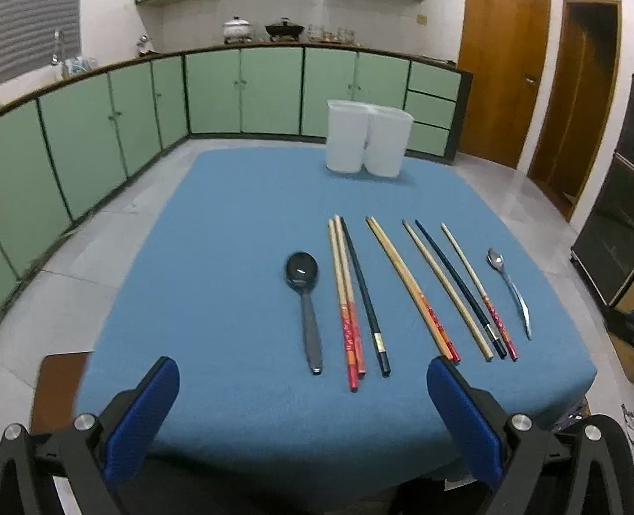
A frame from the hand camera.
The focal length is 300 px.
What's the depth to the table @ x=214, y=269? Depth: 322 mm.
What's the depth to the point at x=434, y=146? Depth: 2078 mm.
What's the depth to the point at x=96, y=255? Depth: 1067 mm.
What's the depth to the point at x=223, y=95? Depth: 2008 mm.
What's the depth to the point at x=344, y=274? Depth: 326 mm.
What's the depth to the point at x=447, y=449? Depth: 206 mm.
